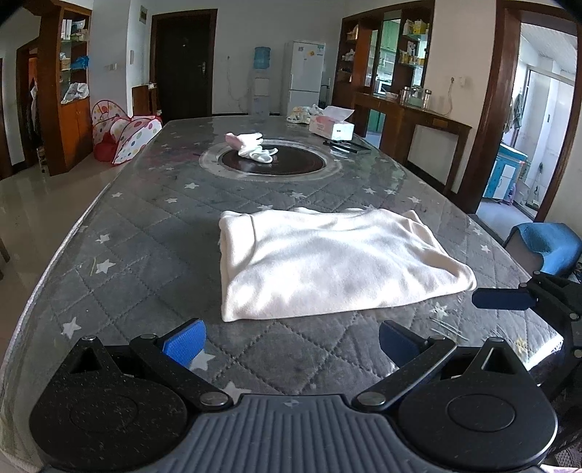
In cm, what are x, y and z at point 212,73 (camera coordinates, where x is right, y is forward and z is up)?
(-130.9, 351.2, 294.3)

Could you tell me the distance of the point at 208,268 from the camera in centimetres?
27.6

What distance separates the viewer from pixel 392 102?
167.4 centimetres

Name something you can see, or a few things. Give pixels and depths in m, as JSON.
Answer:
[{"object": "dark round plate", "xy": [298, 165], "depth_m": 0.566}, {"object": "tissue box", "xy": [333, 125], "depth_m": 0.733}, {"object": "table", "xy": [153, 232], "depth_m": 0.319}, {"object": "white garment", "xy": [327, 262], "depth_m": 0.263}]

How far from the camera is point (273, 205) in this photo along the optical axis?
39.6 cm

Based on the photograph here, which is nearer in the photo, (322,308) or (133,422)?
(133,422)

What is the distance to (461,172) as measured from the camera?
77.03 inches

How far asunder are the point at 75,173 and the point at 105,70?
58.78 inches

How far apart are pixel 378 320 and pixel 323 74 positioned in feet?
15.247

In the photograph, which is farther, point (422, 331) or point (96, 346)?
point (422, 331)

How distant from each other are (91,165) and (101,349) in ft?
11.180

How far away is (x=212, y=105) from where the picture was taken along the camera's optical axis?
12.640ft

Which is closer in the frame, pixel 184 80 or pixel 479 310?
pixel 479 310

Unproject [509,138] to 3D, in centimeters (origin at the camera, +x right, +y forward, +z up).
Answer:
(286.3, 245.5, 154.4)

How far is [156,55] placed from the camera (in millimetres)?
3060

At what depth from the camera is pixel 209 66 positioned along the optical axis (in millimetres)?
3413

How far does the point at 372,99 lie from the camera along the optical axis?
187.4cm

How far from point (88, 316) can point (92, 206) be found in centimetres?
26.4
